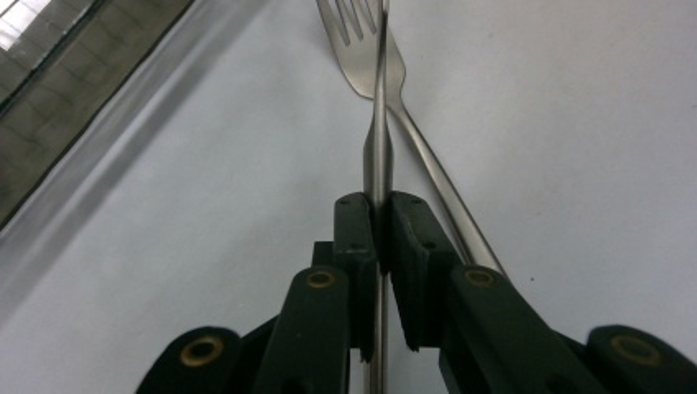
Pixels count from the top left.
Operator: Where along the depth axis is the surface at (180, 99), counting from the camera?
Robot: 14.0 cm
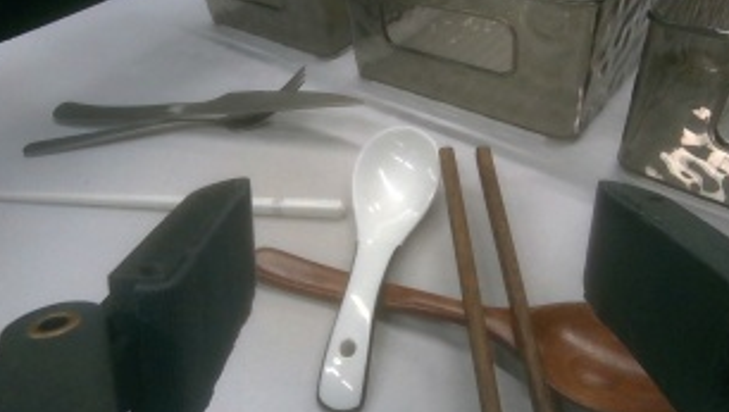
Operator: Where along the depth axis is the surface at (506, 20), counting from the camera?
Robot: 23.6 cm
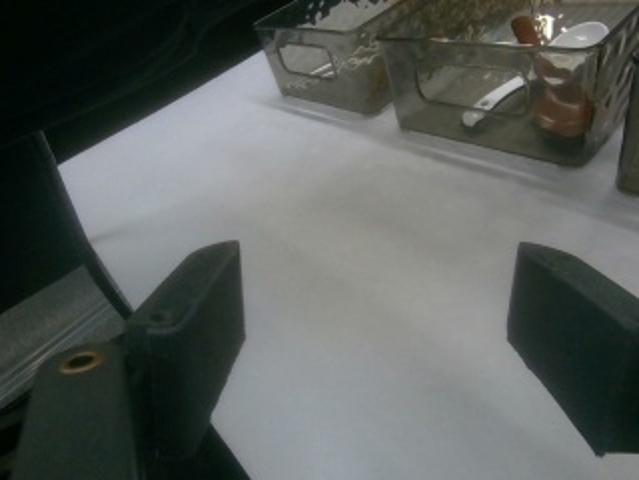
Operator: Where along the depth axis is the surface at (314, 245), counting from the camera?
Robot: 28.7 cm
